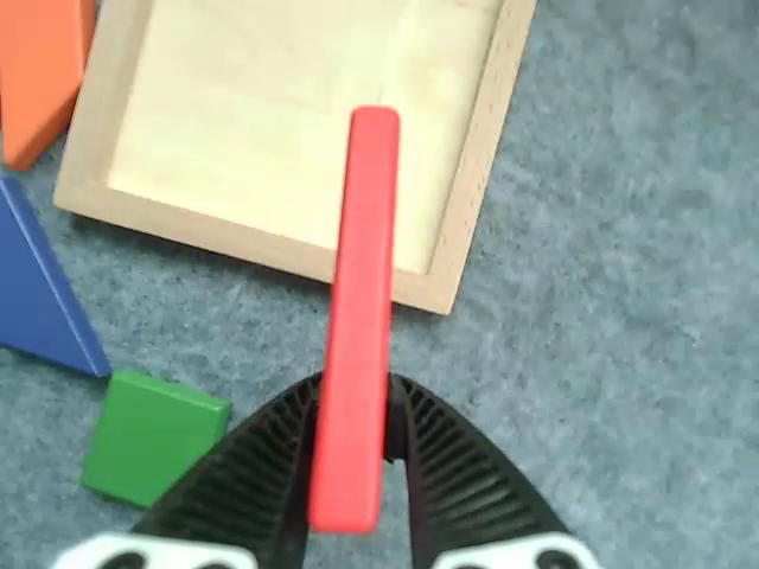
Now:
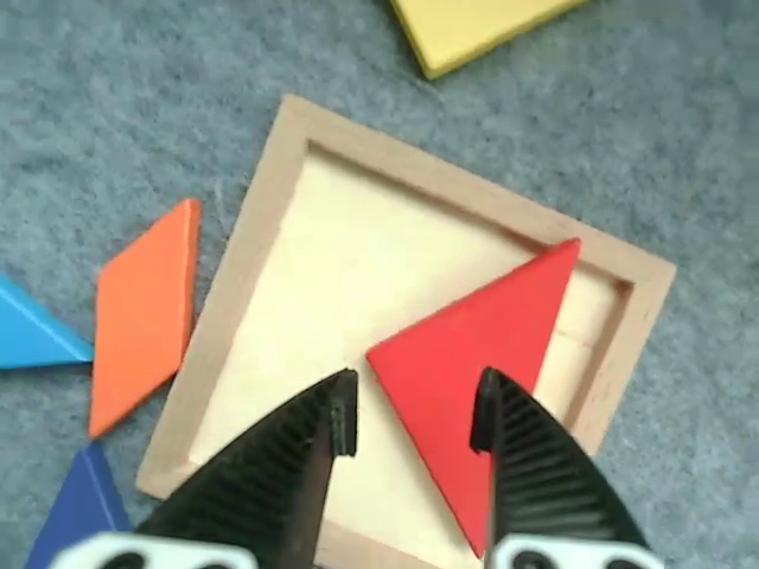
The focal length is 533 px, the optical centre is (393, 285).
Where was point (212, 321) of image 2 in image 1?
[110, 27]
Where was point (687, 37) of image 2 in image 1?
out of view
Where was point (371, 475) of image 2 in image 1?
[295, 175]
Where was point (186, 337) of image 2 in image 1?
[89, 53]
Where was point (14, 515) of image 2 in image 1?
out of view
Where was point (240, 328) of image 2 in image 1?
[141, 40]
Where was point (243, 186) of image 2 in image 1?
out of view
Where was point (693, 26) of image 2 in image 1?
out of view
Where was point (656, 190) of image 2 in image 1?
out of view
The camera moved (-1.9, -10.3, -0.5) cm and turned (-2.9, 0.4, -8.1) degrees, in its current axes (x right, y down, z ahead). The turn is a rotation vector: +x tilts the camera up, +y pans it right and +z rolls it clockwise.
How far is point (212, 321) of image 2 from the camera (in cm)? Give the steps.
In image 1: (110, 27)
Lens distortion: small
Corrected for the turn = (110, 27) rotated by (2.9, -0.4, 8.1) degrees = (140, -47)
Parallax in y = -47 - 321 = -368 px
Pixels from centre = -47 - 285 = -332 px
Depth = (focal length * move down - pixels from centre * move ahead) / parallax = (533 * (-10.3) - (-332) * (-0.5)) / (-368) = (-5489.9 - 166) / (-368) = -5655.9 / (-368) = 15.4 cm
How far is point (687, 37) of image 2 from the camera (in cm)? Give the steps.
In image 1: out of view, so can't triangulate
Depth by eye: about 16.0 cm
